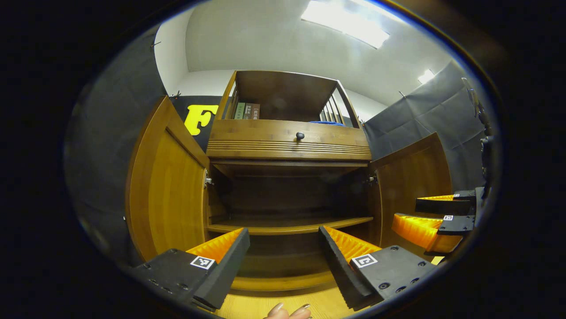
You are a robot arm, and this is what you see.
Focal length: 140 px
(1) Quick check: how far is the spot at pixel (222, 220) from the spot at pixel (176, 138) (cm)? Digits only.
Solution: 43.8
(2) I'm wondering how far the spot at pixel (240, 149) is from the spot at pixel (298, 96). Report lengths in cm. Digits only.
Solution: 63.5
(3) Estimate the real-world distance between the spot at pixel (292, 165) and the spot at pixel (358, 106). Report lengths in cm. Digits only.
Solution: 234.6
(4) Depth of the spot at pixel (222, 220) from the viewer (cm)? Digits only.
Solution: 47.7
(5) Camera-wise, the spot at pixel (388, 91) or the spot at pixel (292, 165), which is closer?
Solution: spot at pixel (292, 165)
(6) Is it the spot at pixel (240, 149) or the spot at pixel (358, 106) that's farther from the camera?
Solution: spot at pixel (358, 106)
